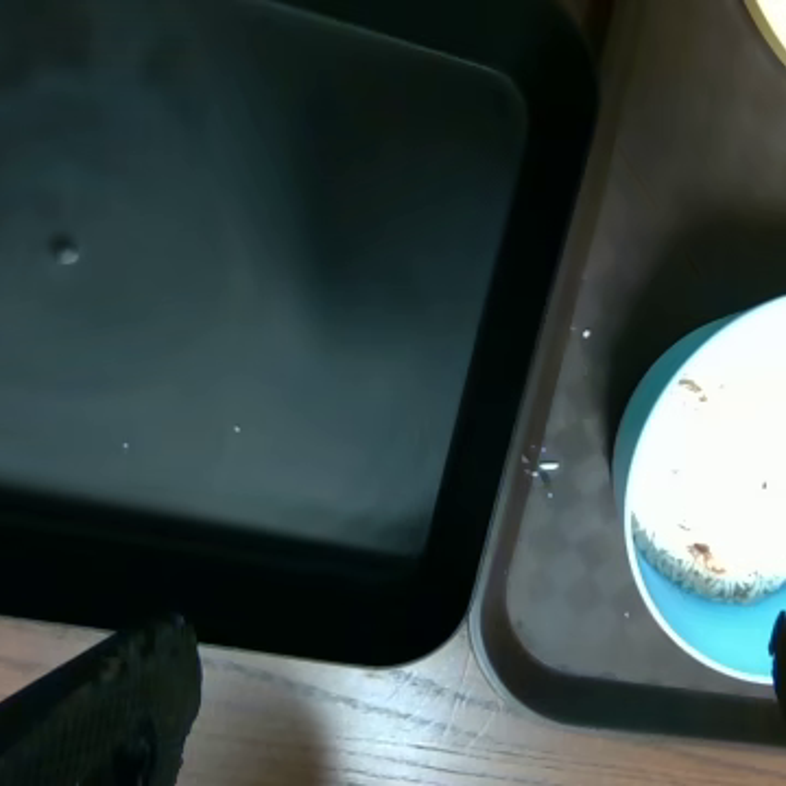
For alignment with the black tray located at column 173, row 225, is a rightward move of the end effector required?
No
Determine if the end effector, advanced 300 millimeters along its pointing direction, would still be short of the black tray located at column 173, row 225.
No
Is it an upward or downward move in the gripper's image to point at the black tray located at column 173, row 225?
up
